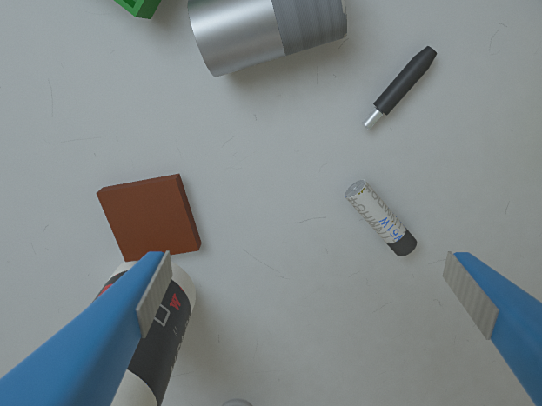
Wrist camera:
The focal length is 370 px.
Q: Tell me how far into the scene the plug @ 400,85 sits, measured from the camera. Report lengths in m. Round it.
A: Roughly 0.18 metres.
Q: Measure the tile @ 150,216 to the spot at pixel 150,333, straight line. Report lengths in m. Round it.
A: Best guess: 0.06 metres.
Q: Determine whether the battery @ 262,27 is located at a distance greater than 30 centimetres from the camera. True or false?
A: false
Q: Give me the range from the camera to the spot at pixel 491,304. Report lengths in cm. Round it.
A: Depth: 8 centimetres.
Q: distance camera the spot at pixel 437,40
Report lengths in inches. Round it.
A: The camera is 7 inches from the spot at pixel 437,40.
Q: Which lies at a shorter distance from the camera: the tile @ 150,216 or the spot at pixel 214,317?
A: Going with the tile @ 150,216.
